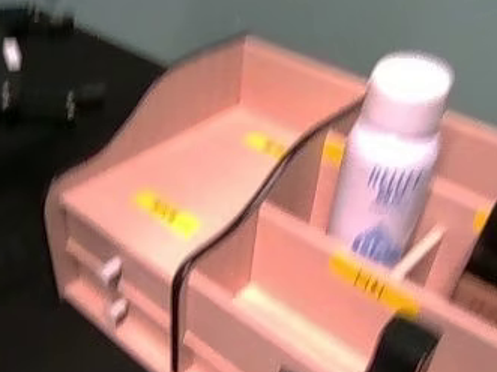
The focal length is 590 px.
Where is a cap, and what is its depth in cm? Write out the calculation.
Position in the image: (410, 84)
Opposite edges: (368, 82), (445, 102)
Size in the image = √((445 − 368)² + (102 − 82)²) = 80 px
True size ≈ 3.4 cm
Distance from the camera = focal length × true size / size in the image = 590 × 3.4 / 80 = 25.1 cm
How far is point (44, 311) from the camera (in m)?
0.405
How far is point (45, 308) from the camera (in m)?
0.408
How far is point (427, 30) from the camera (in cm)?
48.1
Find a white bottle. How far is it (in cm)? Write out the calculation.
Position in the image: (392, 140)
Opposite edges: (365, 257), (416, 53)
Size in the image = √((416 − 365)² + (257 − 53)²) = 210 px
True size ≈ 10.3 cm
Distance from the camera = focal length × true size / size in the image = 590 × 10.3 / 210 = 28.9 cm
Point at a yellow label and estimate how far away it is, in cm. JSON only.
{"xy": [182, 222], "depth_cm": 35.1}
